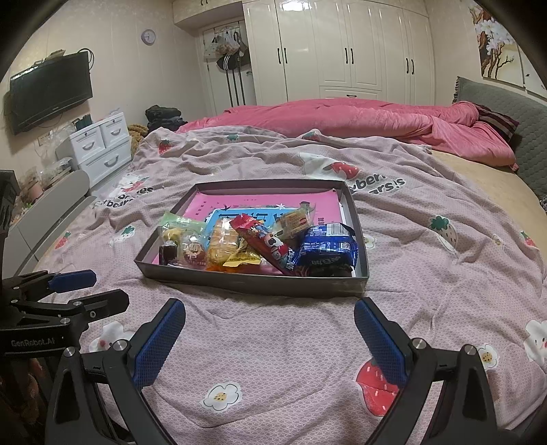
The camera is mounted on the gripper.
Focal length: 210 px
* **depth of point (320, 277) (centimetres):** 21
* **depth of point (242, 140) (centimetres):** 63
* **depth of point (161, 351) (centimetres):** 7
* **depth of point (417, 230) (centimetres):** 26
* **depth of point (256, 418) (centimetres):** 13
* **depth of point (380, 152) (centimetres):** 48
